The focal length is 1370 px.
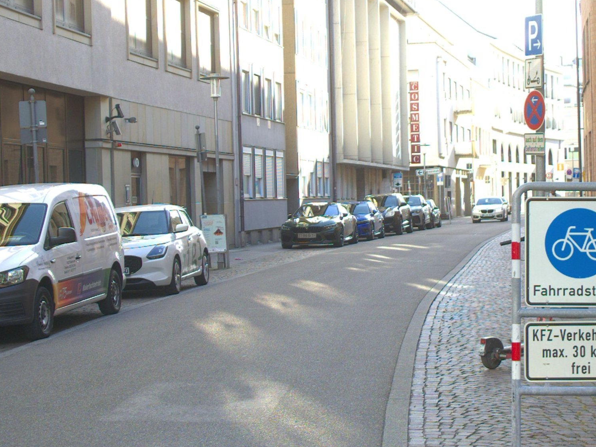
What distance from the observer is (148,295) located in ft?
72.1

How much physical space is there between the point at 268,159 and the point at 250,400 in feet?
114

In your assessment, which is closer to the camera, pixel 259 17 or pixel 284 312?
pixel 284 312

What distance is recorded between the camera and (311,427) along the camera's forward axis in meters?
9.25

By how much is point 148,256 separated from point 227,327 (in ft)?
19.2

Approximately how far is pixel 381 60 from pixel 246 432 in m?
61.2

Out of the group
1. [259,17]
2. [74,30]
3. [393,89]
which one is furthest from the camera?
[393,89]

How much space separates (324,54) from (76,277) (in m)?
38.9

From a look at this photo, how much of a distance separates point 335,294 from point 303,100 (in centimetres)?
3155

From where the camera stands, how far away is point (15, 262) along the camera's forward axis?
15.3 metres

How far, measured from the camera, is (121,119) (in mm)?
31149

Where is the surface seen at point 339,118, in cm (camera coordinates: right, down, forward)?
(175, -442, 5796)

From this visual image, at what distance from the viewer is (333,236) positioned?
42.0 m

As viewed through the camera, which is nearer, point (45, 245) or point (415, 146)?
point (45, 245)

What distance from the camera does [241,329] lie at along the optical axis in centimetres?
1560

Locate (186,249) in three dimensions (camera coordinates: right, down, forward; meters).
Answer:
(-1.80, 0.41, 22.22)

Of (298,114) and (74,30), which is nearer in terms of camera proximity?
(74,30)

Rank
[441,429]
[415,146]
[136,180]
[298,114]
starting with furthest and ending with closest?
[415,146], [298,114], [136,180], [441,429]

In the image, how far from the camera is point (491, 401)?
1044 cm

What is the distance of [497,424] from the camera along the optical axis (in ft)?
30.8

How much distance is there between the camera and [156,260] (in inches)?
853

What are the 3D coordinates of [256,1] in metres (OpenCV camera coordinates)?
(-1.33, -7.12, 44.18)

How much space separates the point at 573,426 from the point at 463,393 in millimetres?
1731
